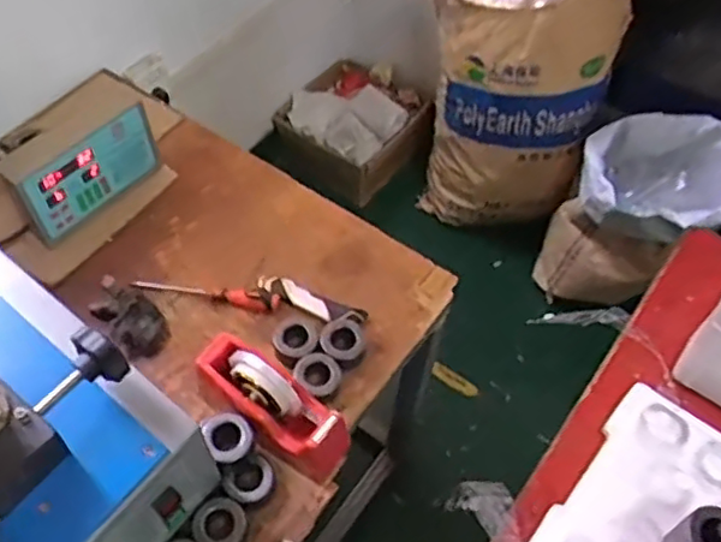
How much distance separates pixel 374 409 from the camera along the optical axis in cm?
149.0

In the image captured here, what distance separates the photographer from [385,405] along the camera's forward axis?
1.489 metres

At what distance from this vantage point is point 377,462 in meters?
1.528

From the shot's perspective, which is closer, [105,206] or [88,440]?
[88,440]

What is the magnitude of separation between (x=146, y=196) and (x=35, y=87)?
334 mm

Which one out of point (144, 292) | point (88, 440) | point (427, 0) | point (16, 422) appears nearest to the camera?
point (16, 422)

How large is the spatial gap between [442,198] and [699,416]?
102.3 cm

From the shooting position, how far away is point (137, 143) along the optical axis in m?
1.079

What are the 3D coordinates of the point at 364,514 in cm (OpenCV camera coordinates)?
(0.7, 49.2, 147.4)

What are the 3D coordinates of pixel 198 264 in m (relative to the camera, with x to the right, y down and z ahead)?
(-0.238, -0.009, 1.045)

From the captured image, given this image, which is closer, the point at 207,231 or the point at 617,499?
the point at 617,499

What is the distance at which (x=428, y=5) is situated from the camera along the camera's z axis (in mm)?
1583

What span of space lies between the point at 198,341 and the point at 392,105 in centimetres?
102.0

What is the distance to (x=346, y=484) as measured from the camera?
1590mm

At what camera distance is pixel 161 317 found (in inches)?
38.66

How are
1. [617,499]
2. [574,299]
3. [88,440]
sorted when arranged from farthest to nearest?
[574,299]
[617,499]
[88,440]

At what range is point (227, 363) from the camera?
0.869 metres

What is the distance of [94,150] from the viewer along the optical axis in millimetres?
1035

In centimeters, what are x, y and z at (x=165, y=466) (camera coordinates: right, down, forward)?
(-19.9, 19.9, 72.7)

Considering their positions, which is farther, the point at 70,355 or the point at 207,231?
the point at 207,231

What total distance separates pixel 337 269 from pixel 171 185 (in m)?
0.317

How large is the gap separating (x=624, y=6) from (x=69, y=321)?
3.745 feet

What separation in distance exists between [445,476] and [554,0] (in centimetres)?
97.6
